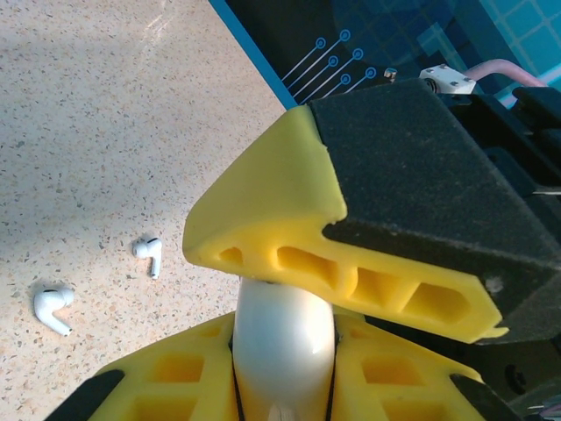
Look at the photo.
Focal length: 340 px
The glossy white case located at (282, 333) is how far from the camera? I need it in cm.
6.3
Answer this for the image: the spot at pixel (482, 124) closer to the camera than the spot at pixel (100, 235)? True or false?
true
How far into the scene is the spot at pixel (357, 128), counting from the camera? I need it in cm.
6.6
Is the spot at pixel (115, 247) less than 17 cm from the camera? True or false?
false
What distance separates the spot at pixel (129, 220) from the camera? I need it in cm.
28.9
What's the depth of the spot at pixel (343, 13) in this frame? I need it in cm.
53.8
